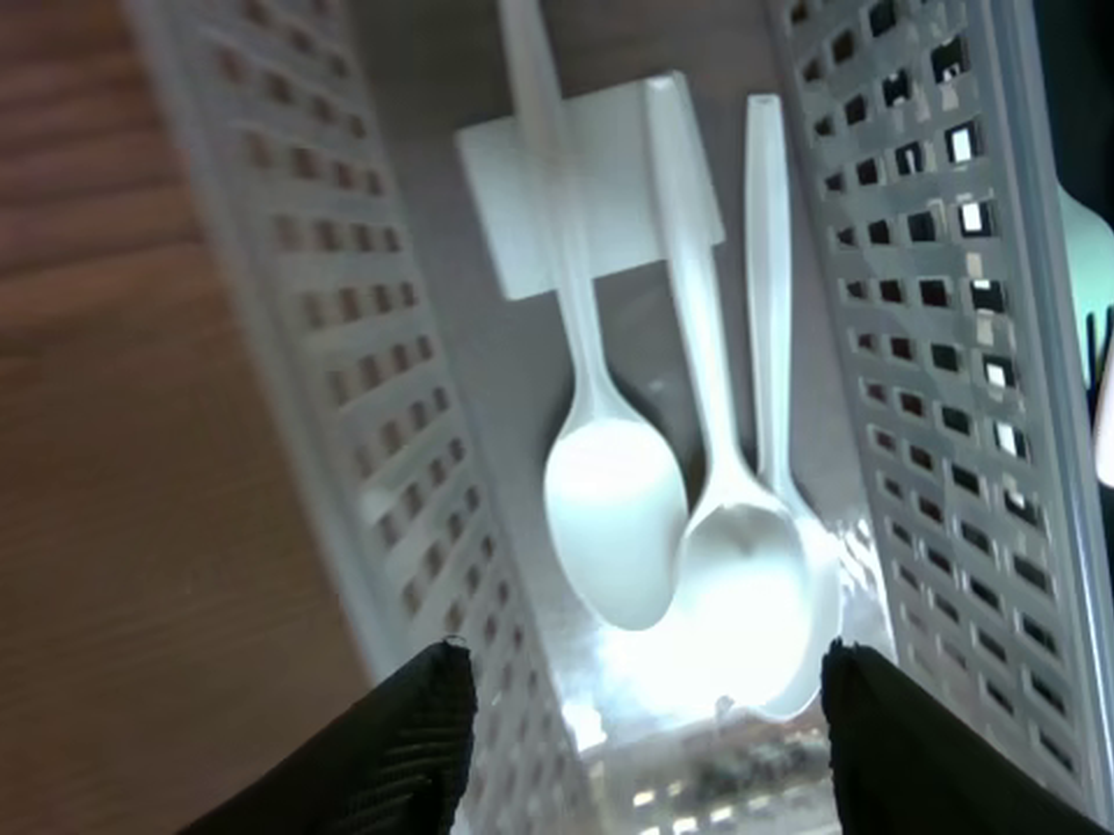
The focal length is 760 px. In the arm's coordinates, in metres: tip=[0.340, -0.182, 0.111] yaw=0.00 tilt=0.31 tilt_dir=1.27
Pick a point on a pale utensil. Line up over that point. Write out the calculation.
Pale utensil: pixel (613, 476)
Spot straight below the gripper: (600, 470)
Error right in the image ≈ 0.003 m
Error up in the image ≈ -0.001 m
Image right, in the arm's axes = (cos(yaw), sin(yaw)) = (cos(0.00), sin(0.00)) = (1.000, 0.000)
Image up, in the arm's axes = (-sin(yaw), cos(yaw)) = (0.000, 1.000)
Move = error right · image right + error up · image up = 0.003 · (1.000, 0.000) + (-0.001) · (0.000, 1.000) = (0.003, -0.001) m
Target = tip + move = (0.340, -0.182) + (0.003, -0.001) = (0.343, -0.183) m
Distance to move = √(0.003² + (-0.001)²) = 0.003 m
Lined up before the move (within 0.02 m)? 0.003 < 0.02, so yes
